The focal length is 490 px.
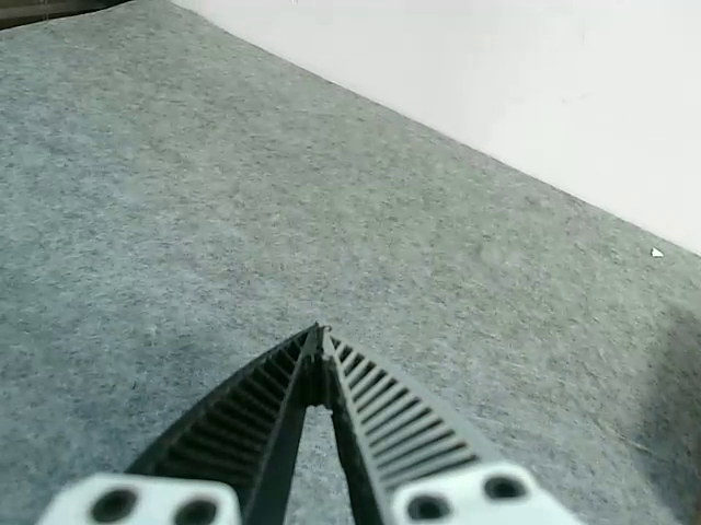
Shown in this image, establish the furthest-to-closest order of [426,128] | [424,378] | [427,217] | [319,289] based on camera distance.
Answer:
1. [426,128]
2. [427,217]
3. [319,289]
4. [424,378]

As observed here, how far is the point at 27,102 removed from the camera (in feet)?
1.09

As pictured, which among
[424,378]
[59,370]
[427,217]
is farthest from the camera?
[427,217]

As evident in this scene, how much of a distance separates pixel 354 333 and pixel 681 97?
304 mm

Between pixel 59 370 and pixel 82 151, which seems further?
pixel 82 151

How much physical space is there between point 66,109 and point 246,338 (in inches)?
8.73

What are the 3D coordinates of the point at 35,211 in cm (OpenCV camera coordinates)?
(-16.7, -2.7, 26.4)

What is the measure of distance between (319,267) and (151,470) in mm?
208

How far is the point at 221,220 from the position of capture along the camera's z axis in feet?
0.97

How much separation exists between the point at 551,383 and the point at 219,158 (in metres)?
0.25

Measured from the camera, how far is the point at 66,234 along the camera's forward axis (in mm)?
257

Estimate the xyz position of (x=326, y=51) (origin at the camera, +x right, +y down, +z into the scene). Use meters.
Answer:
(-0.022, -0.203, 0.475)

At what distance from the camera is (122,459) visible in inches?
7.33

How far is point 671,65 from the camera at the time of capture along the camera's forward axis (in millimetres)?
353

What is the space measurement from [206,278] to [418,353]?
0.388 feet

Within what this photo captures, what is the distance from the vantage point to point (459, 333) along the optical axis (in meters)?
0.28

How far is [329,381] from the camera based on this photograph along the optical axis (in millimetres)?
120

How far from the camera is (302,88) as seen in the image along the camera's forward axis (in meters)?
0.46

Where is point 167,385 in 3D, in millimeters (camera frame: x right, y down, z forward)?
(-78, 52, 212)

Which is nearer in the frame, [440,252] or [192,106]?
[440,252]

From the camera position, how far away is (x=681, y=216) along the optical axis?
1.320 feet

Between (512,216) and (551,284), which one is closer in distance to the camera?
(551,284)

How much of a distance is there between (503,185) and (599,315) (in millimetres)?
141
